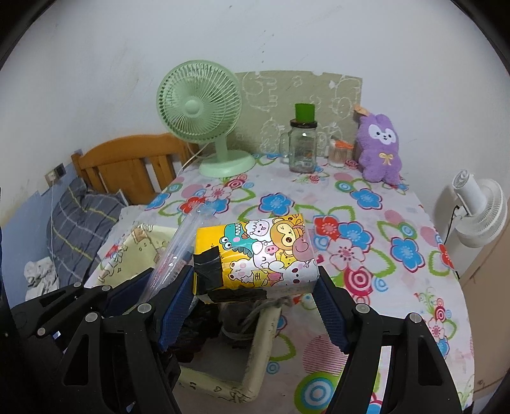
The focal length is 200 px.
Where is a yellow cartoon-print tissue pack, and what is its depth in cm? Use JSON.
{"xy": [264, 258], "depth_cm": 11.3}
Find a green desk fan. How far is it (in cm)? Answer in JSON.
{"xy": [199, 95], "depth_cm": 35.6}
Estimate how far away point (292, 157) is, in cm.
50.1
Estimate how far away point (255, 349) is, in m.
0.120
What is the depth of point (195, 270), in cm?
11.3
